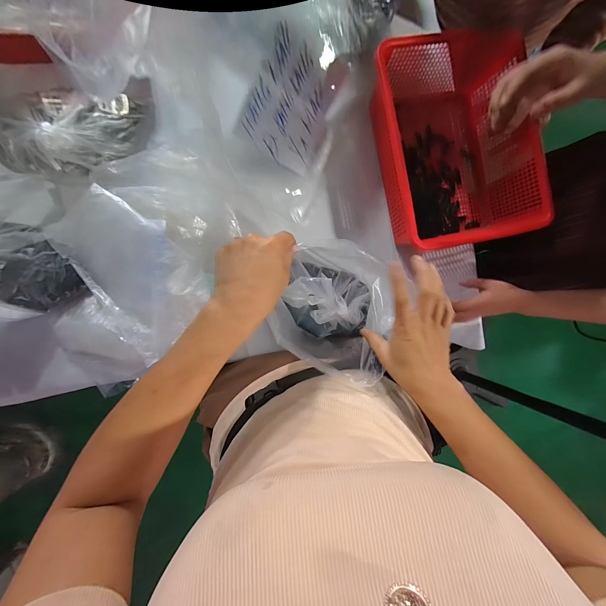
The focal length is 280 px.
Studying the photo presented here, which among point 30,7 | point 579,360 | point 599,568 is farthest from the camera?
point 579,360

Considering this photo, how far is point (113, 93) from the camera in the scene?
0.258m

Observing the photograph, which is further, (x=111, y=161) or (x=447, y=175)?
(x=447, y=175)

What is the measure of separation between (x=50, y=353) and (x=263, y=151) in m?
0.528

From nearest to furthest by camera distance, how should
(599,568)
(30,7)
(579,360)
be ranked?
(599,568) → (30,7) → (579,360)

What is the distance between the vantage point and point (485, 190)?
56.7cm

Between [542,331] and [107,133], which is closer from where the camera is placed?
[107,133]

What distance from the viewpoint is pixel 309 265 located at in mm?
485

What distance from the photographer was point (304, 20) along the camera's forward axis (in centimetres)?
47.2

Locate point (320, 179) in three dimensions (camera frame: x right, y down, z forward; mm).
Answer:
(35, -246, 552)

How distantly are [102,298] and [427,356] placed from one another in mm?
503

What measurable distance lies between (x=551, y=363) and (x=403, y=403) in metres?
1.411

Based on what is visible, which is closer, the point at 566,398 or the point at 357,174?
the point at 357,174

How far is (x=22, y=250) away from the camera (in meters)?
0.446

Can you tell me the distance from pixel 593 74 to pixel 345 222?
1.180 feet

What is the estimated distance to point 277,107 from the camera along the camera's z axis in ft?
1.680

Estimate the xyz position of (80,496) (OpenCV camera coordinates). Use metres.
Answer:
(-0.170, 0.147, 0.211)

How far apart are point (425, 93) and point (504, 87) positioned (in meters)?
0.319

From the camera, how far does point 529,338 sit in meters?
1.322

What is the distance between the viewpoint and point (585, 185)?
1.735ft

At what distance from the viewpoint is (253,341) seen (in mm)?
530

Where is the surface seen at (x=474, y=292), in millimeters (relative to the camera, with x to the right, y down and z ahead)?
(348, -22, 564)

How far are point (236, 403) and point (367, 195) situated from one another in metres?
0.457
